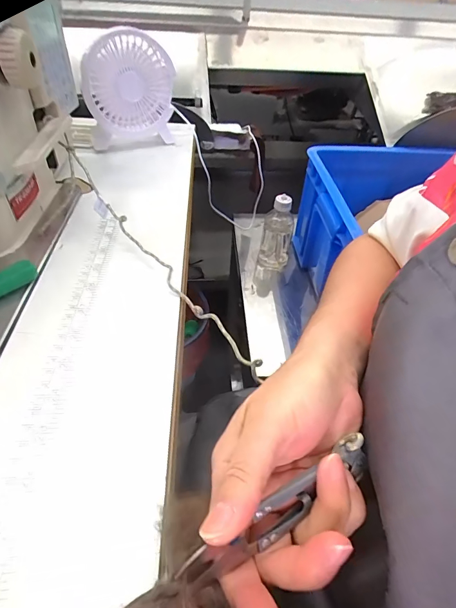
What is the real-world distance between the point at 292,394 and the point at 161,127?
1.515ft

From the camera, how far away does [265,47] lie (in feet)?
2.74

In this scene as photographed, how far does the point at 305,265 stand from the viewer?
732 millimetres

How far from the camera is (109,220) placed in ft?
1.19

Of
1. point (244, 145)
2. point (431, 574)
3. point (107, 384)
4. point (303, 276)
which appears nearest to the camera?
point (431, 574)

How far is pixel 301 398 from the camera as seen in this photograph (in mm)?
172

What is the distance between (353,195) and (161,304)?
0.61 m

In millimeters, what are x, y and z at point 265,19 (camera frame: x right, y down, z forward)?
(89, -683, 871)

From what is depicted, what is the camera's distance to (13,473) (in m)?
0.20

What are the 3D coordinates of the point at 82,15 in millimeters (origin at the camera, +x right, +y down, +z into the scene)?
(-296, -587, 739)

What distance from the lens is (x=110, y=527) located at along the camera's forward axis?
0.637 ft

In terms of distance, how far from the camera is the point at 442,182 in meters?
0.27

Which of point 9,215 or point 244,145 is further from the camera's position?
point 244,145

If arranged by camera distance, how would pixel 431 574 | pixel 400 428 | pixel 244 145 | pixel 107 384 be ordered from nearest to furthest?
1. pixel 431 574
2. pixel 400 428
3. pixel 107 384
4. pixel 244 145

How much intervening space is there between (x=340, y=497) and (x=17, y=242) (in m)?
0.32

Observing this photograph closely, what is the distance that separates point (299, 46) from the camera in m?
0.87

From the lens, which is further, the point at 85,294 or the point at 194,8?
the point at 194,8

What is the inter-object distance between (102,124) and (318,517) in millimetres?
487

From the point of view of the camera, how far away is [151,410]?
0.25m

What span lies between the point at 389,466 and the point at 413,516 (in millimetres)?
20

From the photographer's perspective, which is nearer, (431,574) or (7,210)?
(431,574)

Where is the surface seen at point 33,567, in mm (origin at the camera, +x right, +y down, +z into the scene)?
(-92, 125, 172)

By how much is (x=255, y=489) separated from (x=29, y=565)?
11.7cm
